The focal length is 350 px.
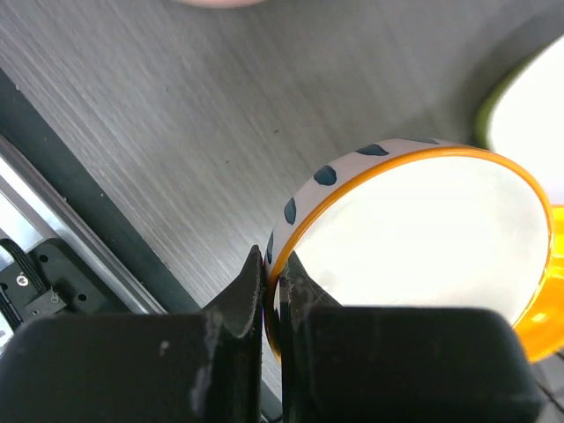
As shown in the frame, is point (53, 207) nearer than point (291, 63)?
No

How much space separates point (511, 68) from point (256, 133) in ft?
0.607

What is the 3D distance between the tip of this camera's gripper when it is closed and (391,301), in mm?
70

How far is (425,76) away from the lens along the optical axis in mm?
239

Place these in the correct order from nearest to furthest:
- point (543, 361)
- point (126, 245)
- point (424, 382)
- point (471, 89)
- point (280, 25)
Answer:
point (424, 382), point (280, 25), point (471, 89), point (126, 245), point (543, 361)

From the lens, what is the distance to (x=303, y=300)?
9.0 cm

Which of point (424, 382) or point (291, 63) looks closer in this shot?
point (424, 382)

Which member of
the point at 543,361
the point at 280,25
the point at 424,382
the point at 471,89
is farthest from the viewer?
the point at 543,361

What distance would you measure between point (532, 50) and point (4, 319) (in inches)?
17.04

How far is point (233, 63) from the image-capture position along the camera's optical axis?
0.750 ft

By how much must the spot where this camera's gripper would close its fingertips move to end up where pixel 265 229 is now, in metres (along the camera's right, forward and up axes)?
(-0.010, 0.116, 0.006)

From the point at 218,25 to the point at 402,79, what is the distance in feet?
0.421

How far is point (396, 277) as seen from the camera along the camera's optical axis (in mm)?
173

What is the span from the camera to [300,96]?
9.36 inches

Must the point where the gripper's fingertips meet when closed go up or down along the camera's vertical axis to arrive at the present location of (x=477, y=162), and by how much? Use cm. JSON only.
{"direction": "up", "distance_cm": 3.8}

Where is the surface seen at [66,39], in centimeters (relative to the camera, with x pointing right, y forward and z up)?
(-13.8, 21.8, 11.1)

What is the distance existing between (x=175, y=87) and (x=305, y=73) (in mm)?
88

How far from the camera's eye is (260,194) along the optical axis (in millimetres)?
257

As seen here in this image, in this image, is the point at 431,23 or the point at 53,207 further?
the point at 53,207

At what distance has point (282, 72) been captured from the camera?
0.762 feet

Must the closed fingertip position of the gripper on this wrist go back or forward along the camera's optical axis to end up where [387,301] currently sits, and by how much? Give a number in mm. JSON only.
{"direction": "forward", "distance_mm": 27}

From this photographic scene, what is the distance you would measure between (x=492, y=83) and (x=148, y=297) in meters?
0.308

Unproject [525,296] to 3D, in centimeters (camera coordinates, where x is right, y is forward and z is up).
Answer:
(11.4, 16.0, -3.9)

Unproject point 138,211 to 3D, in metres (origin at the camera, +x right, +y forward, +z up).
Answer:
(-0.107, 0.255, 0.001)

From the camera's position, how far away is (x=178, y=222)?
0.853 feet

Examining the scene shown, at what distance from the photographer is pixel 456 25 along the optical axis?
0.230 m

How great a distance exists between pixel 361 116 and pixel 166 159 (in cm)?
14.2
